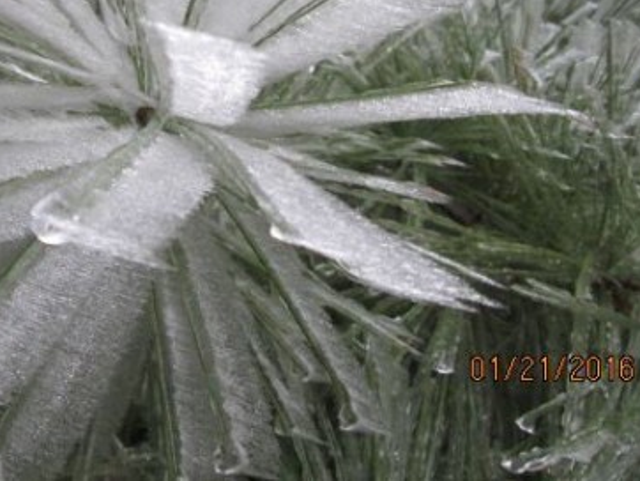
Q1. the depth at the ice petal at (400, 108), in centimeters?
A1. 37.3 cm

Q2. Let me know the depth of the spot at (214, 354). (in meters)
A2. 0.374 m

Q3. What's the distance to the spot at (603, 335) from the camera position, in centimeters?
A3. 42.2 cm

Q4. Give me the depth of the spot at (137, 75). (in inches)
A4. 15.4 in

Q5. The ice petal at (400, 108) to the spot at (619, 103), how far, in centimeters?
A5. 11.8 cm

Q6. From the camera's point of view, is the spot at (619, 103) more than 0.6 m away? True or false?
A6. false

